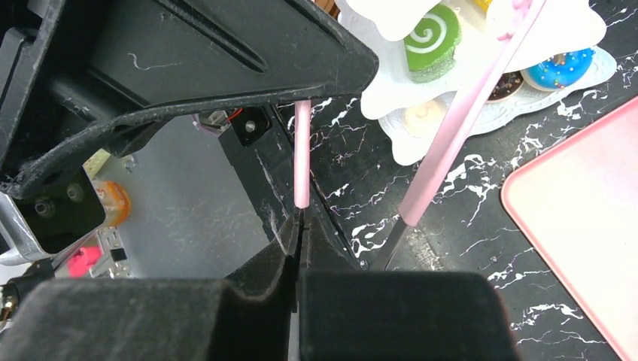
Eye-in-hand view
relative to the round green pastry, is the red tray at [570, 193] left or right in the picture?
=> right
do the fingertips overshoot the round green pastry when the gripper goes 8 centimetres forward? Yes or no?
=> No
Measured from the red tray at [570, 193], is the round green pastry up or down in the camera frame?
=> up
